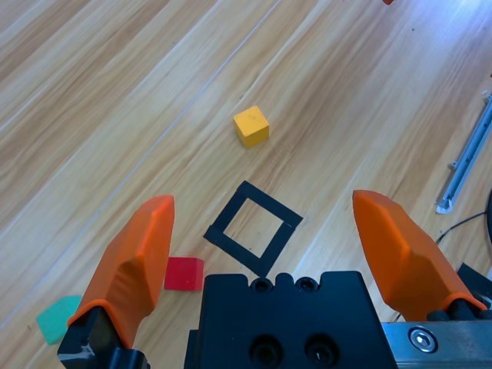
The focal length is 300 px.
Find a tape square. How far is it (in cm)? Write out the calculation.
Pixel: (225, 208)
Opposite edges: (223, 209), (283, 248)
Span in pixels = √((283 - 223)² + (248 - 209)²) = 72 px
Physical span ≈ 10.1 cm
Distance = focal length · physical span / span in pixels = 300 · 10.1 / 72 = 42.1 cm
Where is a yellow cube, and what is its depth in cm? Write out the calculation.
Pixel: (251, 125)
Opposite edges: (243, 111), (259, 143)
Span in pixels = √((259 - 243)² + (143 - 111)²) = 36 px
Physical span ≈ 5.3 cm
Distance = focal length · physical span / span in pixels = 300 · 5.3 / 36 = 44.2 cm
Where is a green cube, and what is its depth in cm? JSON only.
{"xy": [54, 317], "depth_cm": 36.5}
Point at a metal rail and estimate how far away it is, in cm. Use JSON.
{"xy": [466, 158], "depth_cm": 42.7}
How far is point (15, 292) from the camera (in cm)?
41.9
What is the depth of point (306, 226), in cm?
42.3
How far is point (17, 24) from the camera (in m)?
0.594
